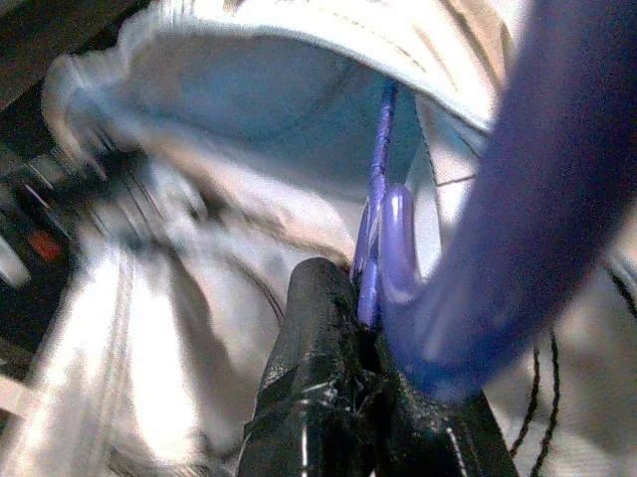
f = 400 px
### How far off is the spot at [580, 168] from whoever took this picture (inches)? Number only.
2.3

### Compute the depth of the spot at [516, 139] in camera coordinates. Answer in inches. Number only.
2.7

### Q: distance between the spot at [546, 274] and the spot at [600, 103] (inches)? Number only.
1.1

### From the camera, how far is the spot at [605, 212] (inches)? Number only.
2.3

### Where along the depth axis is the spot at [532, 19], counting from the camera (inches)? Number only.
3.0

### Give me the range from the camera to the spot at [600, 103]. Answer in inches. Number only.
2.1

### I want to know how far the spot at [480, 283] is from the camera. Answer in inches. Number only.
2.9

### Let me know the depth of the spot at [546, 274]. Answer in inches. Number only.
2.7

